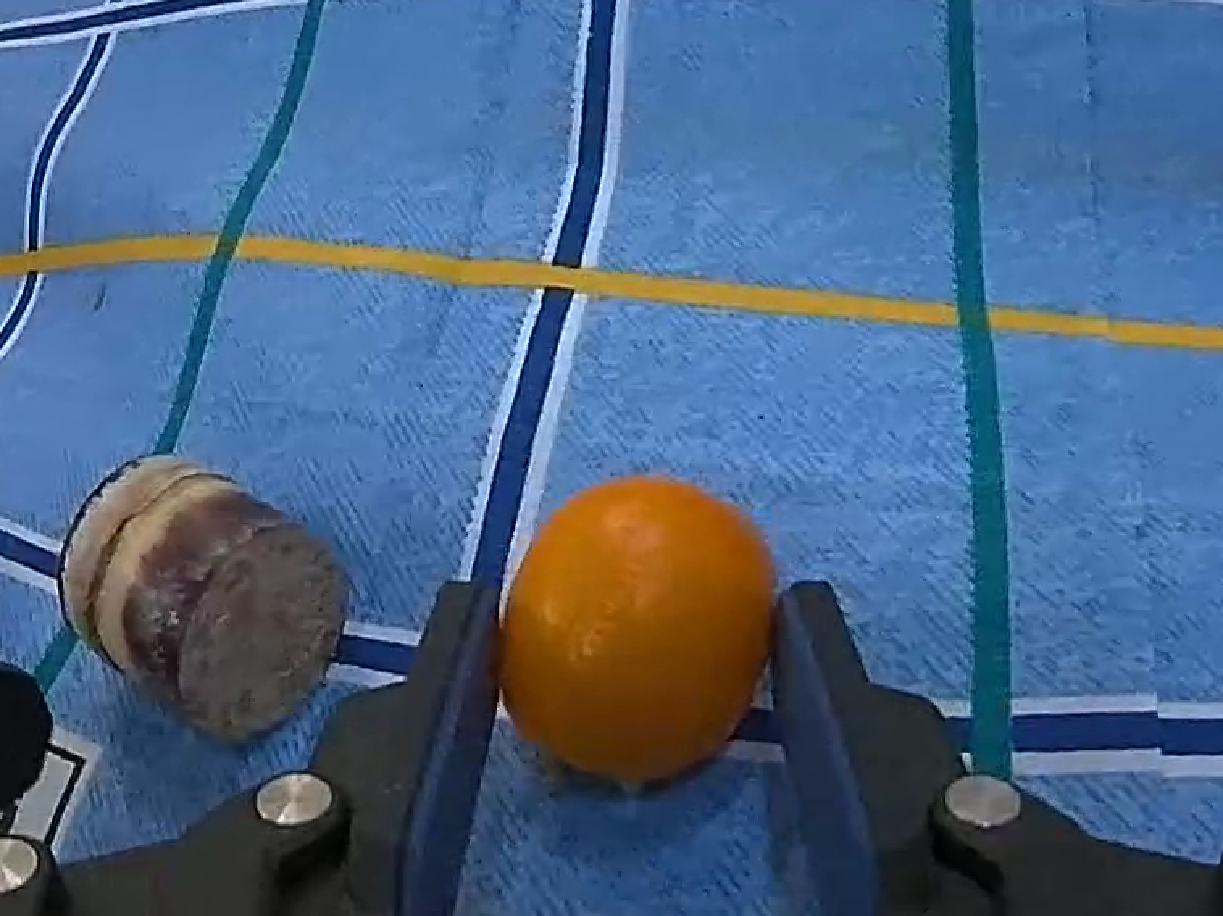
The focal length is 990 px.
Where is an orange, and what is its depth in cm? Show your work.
Pixel: (638, 602)
Edge pixels: (581, 770), (691, 488)
Span in the image = sqrt((691 - 581)^2 + (770 - 488)^2) = 303 px
Real span: about 3.8 cm
Distance = focal length * real span / span in the image = 990 * 3.8 / 303 = 12.4 cm
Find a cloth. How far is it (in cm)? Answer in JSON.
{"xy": [602, 187], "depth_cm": 20.2}
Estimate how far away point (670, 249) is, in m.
0.190
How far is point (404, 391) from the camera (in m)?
0.179
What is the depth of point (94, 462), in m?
0.184
